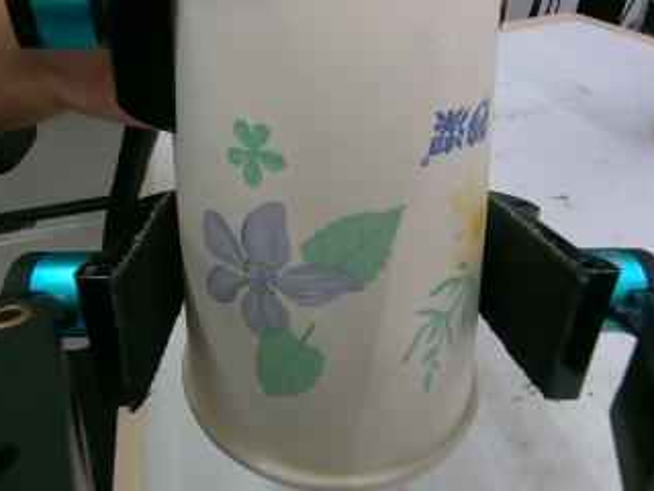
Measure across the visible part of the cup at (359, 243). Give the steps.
True size ≈ 6.1 cm
Endpoints: (181, 241), (483, 245)
Size in pixels = sqrt((483 - 181)^2 + (245 - 241)^2) = 302 px
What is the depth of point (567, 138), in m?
0.327
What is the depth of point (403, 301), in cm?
8.0
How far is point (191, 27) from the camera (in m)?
0.073
